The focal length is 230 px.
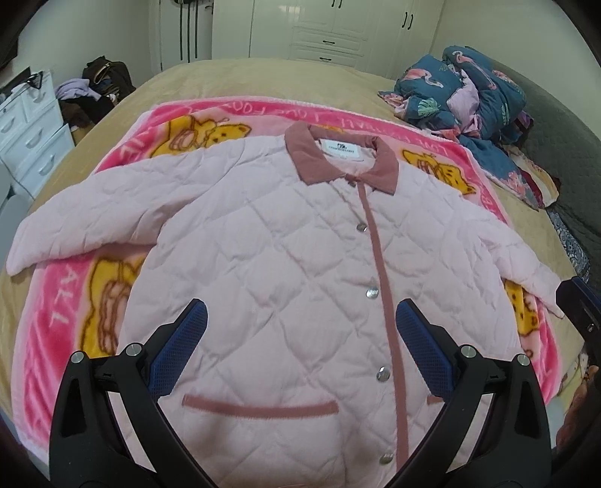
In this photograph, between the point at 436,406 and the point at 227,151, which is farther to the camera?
the point at 227,151

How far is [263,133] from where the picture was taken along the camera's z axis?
48.0cm

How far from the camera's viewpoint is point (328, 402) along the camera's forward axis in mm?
174

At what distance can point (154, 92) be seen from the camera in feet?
2.176

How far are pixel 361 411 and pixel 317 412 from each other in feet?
0.147

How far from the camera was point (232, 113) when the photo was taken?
0.515 m

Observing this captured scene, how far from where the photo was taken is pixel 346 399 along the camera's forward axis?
0.178m

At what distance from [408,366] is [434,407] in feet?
0.212

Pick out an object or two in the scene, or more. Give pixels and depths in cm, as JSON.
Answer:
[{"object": "dusty-rose collar", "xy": [313, 165], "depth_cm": 37.7}, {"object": "tan cover", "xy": [240, 79], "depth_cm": 79.9}]

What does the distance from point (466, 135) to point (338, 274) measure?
0.942 metres

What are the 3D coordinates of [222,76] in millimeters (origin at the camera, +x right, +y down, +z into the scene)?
(-360, -754, 831)

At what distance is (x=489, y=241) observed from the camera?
12.79 inches

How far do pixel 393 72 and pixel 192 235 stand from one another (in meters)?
2.881

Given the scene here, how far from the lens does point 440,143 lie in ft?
2.129

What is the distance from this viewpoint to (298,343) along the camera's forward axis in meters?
0.211

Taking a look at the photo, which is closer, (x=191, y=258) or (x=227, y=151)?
(x=191, y=258)

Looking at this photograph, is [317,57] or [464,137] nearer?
[464,137]

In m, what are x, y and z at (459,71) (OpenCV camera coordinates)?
(0.811, -0.854, 0.729)
